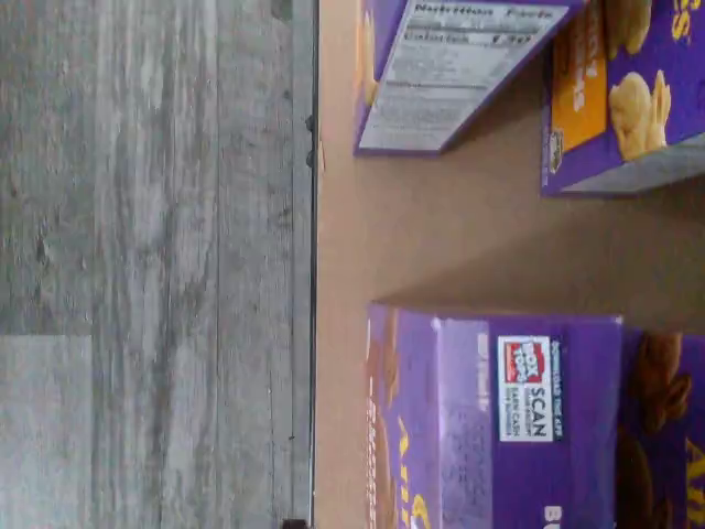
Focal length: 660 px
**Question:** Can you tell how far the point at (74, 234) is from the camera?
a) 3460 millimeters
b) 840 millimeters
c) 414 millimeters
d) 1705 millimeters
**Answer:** c) 414 millimeters

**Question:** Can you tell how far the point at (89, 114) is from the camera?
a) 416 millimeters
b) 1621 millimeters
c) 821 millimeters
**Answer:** a) 416 millimeters

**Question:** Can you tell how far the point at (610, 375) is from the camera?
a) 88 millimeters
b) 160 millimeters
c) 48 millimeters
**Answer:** b) 160 millimeters

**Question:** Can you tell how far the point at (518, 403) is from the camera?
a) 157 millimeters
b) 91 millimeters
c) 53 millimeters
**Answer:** a) 157 millimeters

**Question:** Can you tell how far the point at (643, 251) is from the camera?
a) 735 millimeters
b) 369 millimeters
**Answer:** b) 369 millimeters

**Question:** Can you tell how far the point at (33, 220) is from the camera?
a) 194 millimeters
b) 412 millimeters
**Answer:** b) 412 millimeters

